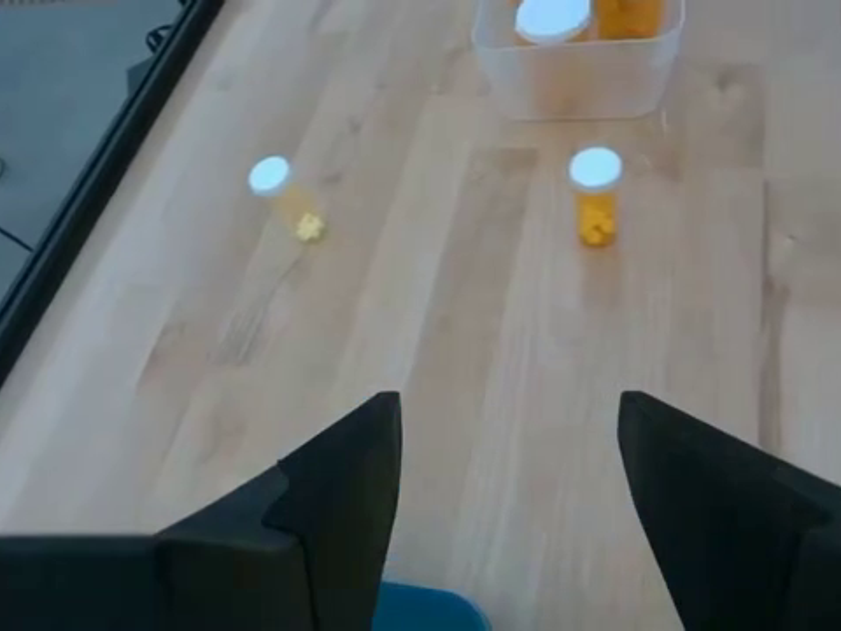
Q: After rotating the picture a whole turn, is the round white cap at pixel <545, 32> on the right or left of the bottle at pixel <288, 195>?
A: Right.
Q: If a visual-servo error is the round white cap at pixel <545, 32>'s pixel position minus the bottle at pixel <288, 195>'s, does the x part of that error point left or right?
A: Right.
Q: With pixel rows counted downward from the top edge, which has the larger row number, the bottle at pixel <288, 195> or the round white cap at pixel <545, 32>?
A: The bottle.
